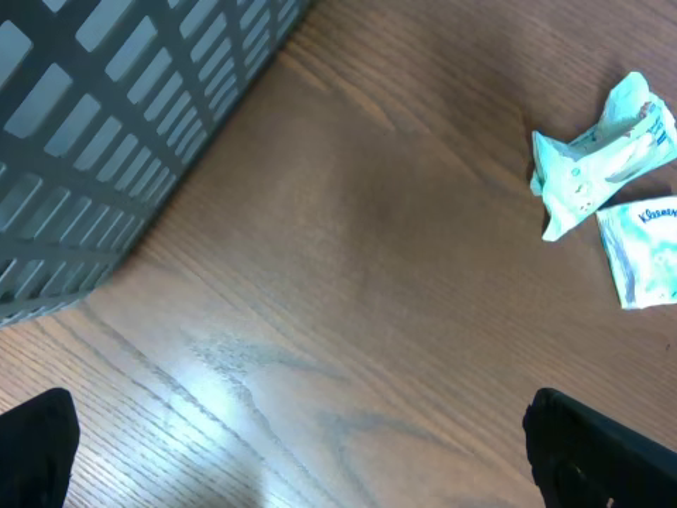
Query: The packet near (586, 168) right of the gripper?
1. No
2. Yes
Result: 2.
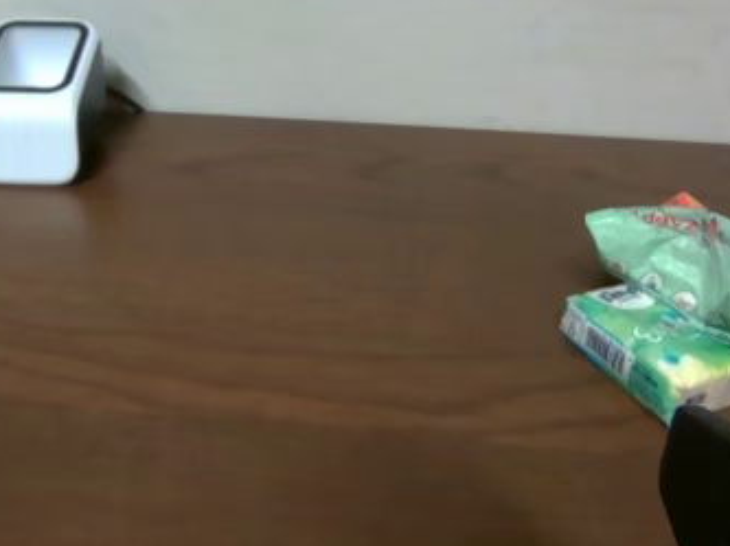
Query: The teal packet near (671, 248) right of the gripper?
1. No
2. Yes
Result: 2.
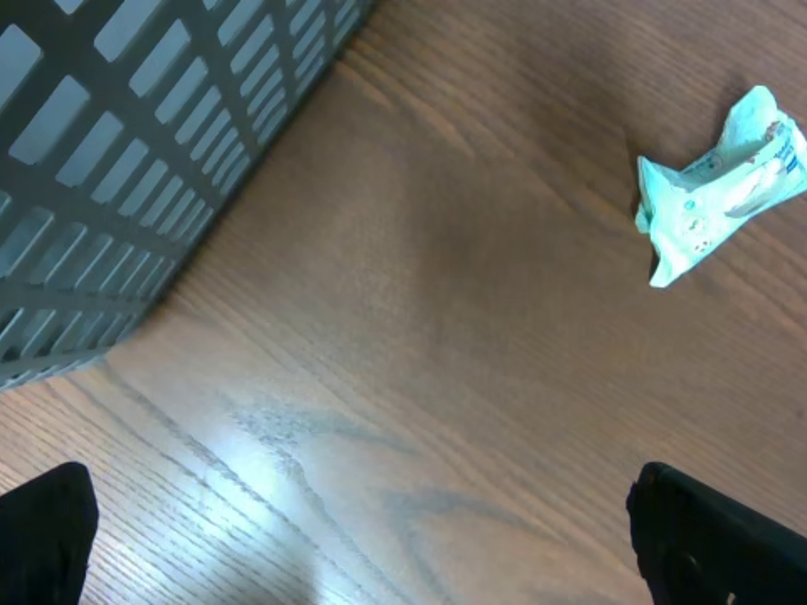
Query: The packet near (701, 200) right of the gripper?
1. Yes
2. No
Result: 1.
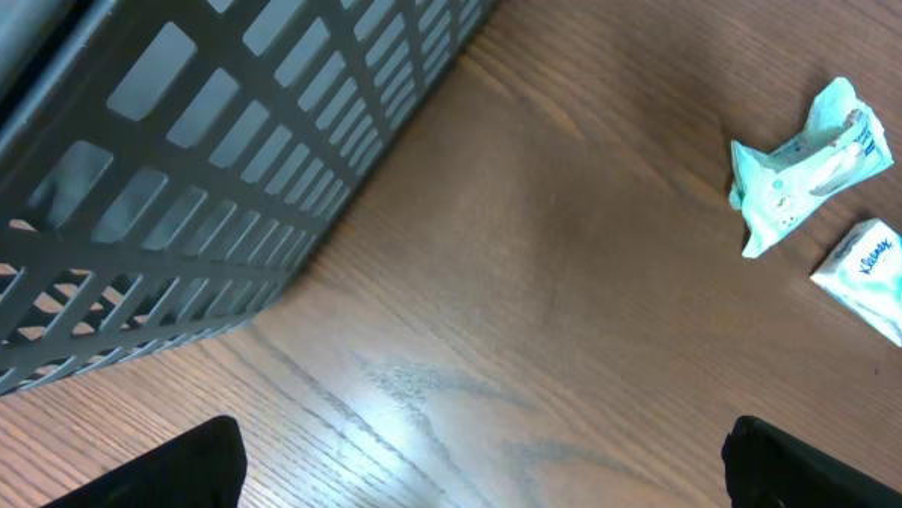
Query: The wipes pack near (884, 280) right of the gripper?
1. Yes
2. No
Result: 1.
